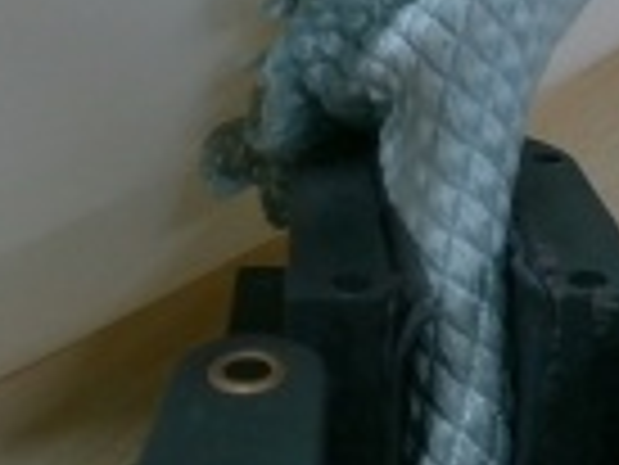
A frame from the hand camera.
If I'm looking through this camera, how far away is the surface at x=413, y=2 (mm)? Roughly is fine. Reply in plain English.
86 millimeters or so.
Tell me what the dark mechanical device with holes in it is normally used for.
It is a gripper, used for grasping and holding objects.
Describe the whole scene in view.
A pale blue-grey item with a diamond-patterned surface and a fluffy, textured part sits between dark gripper parts. Behind it are a light brown surface and a plain pale area. The picture is rather blurry and dim.
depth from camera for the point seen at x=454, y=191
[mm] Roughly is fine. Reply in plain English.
Approximately 88 millimeters.
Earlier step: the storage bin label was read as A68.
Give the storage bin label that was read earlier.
A68
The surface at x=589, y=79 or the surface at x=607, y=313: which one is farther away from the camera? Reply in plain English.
It would be the surface at x=589, y=79.
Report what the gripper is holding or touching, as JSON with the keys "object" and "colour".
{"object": "soft-looking item with a diamond pattern", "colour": "pale blue-grey"}
